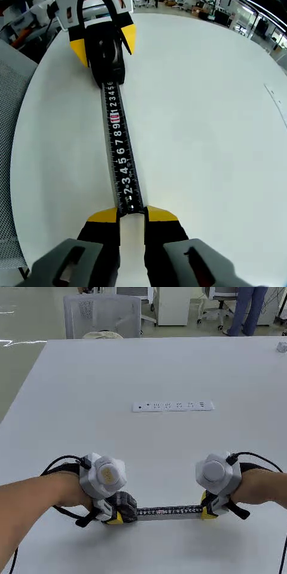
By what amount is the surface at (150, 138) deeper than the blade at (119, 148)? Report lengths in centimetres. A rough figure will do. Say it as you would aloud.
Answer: Three centimetres
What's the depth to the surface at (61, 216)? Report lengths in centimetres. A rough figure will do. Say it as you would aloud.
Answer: Twelve centimetres
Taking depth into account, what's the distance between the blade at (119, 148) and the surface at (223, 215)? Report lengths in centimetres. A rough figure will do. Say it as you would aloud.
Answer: Fifteen centimetres
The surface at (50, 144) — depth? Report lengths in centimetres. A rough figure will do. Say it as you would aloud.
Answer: Fifteen centimetres
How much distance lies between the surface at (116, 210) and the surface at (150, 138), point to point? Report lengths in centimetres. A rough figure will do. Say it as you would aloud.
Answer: Nine centimetres
